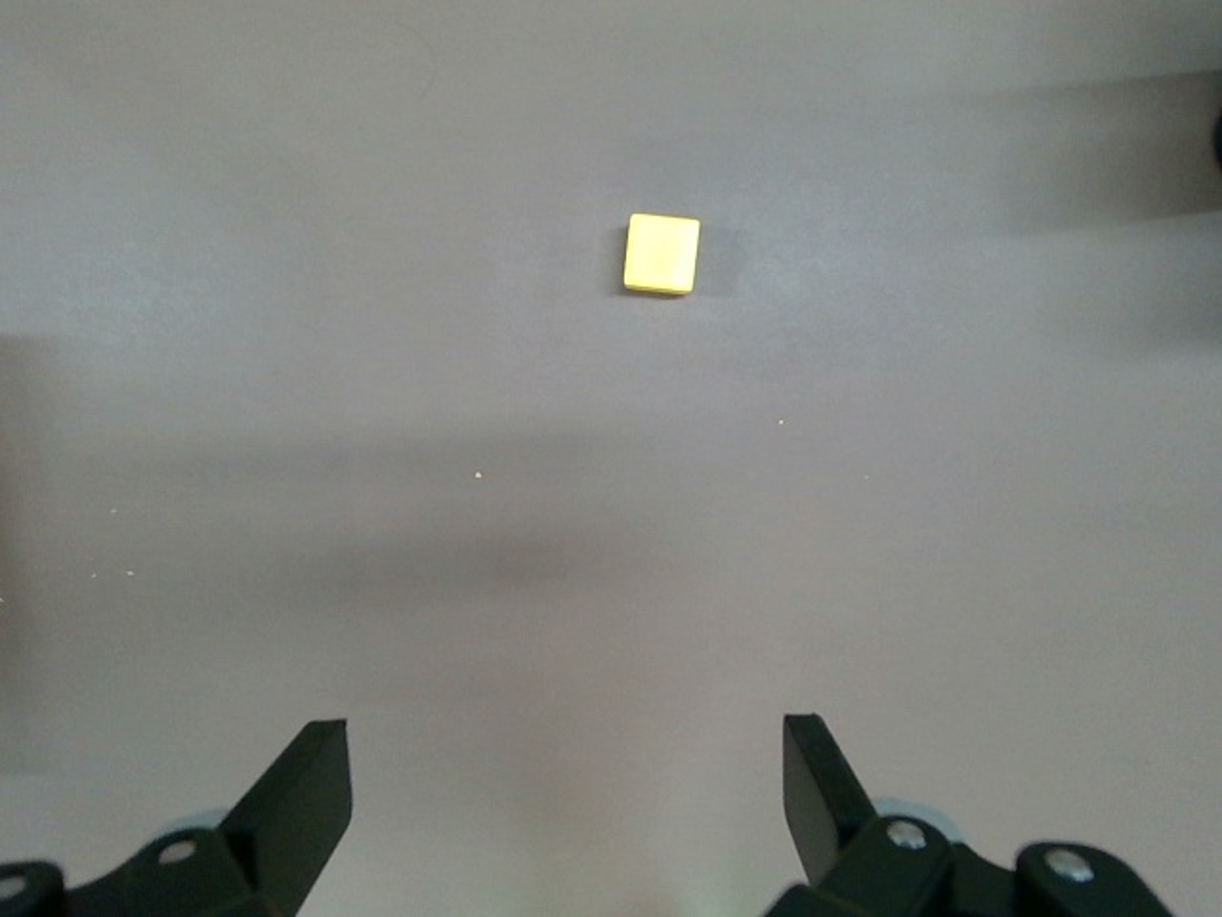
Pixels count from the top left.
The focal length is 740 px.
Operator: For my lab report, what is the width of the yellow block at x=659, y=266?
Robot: 5.0 cm.
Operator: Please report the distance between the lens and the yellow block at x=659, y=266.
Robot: 52.5 cm.
